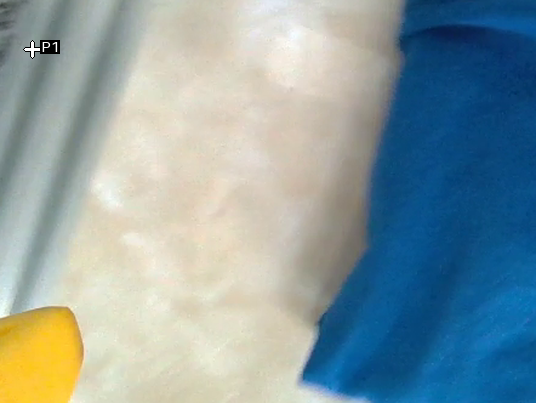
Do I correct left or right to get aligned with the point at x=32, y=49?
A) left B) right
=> A)
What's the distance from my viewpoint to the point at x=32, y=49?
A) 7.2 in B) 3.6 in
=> A)
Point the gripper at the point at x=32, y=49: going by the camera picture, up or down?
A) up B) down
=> A)
